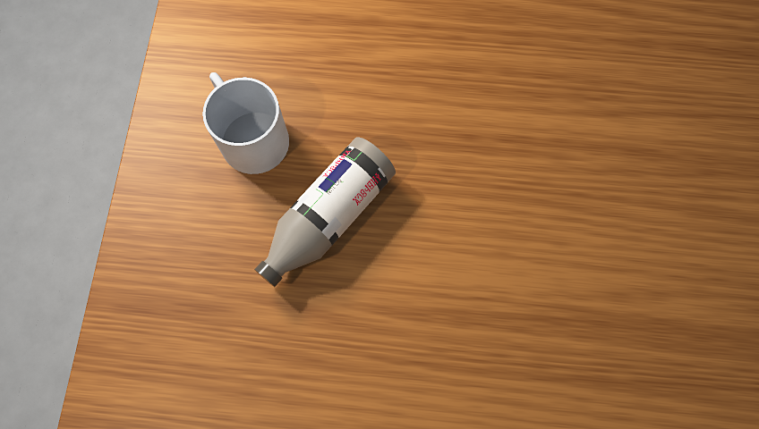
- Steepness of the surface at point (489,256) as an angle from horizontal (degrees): 0 deg
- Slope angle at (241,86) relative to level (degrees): 90 deg
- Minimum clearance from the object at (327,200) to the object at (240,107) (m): 0.06 m
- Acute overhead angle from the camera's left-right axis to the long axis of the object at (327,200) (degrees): 50 deg
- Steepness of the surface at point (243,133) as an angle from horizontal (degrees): 0 deg
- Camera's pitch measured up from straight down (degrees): 18 deg
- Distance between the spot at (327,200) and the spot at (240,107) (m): 0.18 m
